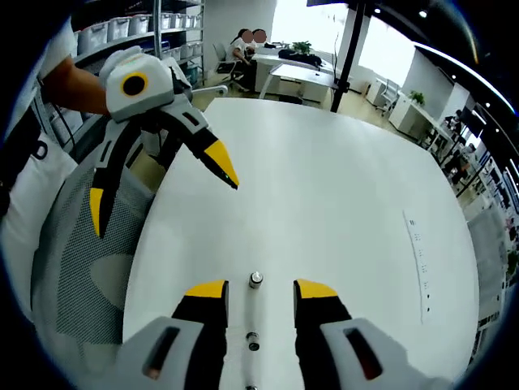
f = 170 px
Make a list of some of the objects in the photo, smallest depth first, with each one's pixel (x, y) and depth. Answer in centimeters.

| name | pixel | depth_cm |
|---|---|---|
| small silver metal cylinder | [252, 338] | 16.9 |
| small silver metal cylinder | [256, 278] | 17.8 |
| white desk | [321, 196] | 32.7 |
| white desk | [265, 62] | 143.3 |
| black bag | [314, 60] | 145.9 |
| office chair | [224, 67] | 204.4 |

